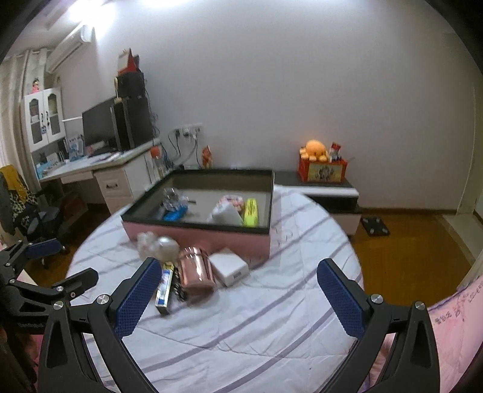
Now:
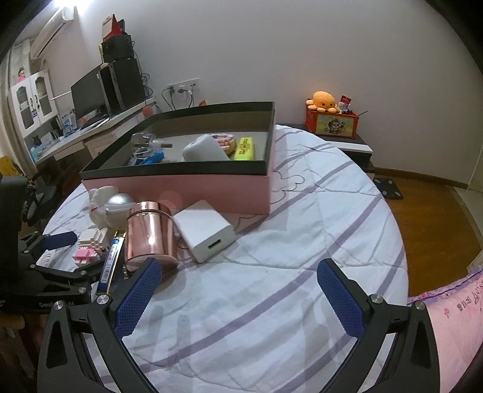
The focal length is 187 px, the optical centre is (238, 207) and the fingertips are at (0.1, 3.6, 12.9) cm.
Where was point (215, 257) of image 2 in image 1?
[236, 283]
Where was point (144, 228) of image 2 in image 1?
[194, 265]
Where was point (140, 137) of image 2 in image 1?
[170, 193]
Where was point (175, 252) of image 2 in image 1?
[213, 279]
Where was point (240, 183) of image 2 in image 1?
[252, 239]
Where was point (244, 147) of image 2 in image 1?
[250, 208]
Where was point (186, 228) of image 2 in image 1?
[218, 265]
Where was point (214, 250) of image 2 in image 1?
[236, 279]
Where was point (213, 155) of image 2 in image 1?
[233, 219]
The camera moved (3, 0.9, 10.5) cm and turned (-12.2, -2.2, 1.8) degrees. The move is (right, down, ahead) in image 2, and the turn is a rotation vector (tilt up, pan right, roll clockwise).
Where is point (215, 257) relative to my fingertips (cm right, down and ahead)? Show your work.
In image 1: (236, 283)
Lens distortion: too large to triangulate
Estimated depth ≈ 15.0 cm
Right of the camera ≈ -1.9 cm
Down from the camera ≈ 4.2 cm
Offset = (right, down, depth) - fingertips = (-1.9, 4.2, 15.0) - (0.1, 3.6, 12.9) = (-2.0, 0.6, 2.1) cm
Between the fingers? no
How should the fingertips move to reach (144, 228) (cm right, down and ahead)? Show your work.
In image 1: (194, 265)
Lens distortion: too large to triangulate
Estimated depth ≈ 13.1 cm
Right of the camera ≈ -7.2 cm
Down from the camera ≈ 1.7 cm
Offset = (right, down, depth) - fingertips = (-7.2, 1.7, 13.1) - (0.1, 3.6, 12.9) = (-7.3, -1.9, 0.2) cm
Between the fingers? no
